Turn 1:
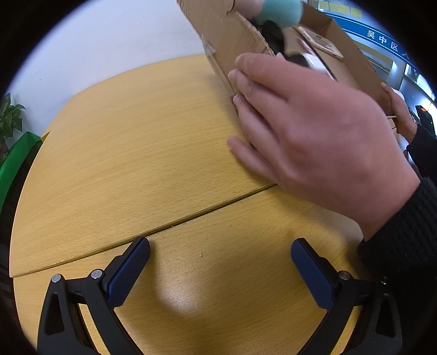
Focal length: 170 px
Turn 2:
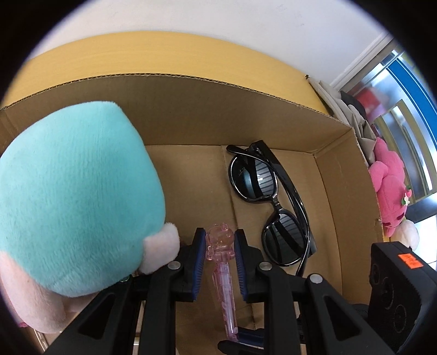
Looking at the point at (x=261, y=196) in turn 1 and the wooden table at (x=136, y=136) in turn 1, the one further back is the wooden table at (x=136, y=136) in turn 1.
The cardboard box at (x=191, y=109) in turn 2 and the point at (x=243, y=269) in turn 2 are 12 cm apart.
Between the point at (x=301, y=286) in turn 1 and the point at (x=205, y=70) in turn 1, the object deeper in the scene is the point at (x=205, y=70) in turn 1.
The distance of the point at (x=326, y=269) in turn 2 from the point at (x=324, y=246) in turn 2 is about 4 cm.
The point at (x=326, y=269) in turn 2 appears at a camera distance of 18 cm.
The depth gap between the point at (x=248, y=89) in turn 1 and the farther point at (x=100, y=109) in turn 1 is 16 cm.
